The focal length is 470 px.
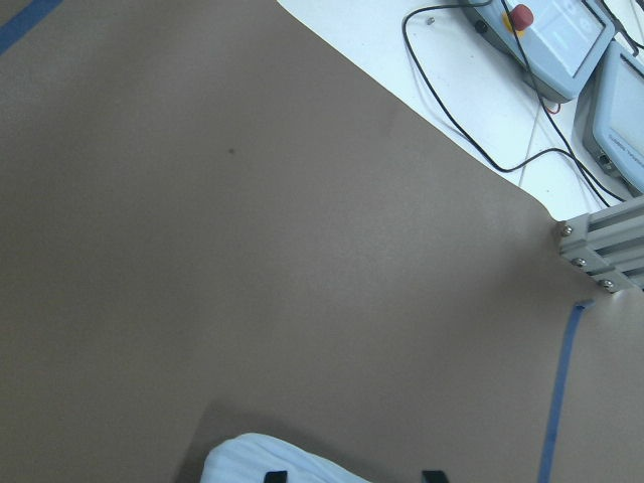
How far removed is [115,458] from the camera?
0.201 m

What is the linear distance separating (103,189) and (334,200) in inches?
5.14

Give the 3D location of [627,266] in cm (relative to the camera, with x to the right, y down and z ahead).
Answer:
(22.9, 1.6, 35.0)

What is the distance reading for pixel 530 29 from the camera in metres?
0.590

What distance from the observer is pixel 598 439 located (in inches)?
13.19

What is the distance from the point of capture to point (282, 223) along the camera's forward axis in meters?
0.270

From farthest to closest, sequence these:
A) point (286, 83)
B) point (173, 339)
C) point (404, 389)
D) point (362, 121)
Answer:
point (362, 121), point (286, 83), point (404, 389), point (173, 339)

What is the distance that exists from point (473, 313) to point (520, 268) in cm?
6.3

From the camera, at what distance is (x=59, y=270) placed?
0.212m

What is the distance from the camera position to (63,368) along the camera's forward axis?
0.202 m

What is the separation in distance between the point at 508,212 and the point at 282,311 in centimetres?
20.4

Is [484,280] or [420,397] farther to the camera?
[484,280]

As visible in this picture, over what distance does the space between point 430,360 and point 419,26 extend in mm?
417

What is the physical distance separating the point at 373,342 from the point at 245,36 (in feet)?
0.677

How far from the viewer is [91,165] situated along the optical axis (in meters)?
0.231

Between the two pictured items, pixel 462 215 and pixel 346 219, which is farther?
pixel 462 215

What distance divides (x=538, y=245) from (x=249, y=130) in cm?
23.9

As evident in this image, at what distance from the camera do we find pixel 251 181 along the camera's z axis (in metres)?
0.269

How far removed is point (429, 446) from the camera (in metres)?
0.271

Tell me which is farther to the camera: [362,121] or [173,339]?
[362,121]

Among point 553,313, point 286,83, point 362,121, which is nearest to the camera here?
point 286,83

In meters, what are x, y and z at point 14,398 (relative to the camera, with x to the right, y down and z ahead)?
(-0.126, 0.063, 0.191)

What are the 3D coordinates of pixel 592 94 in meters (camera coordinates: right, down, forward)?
(0.380, -0.212, 0.658)
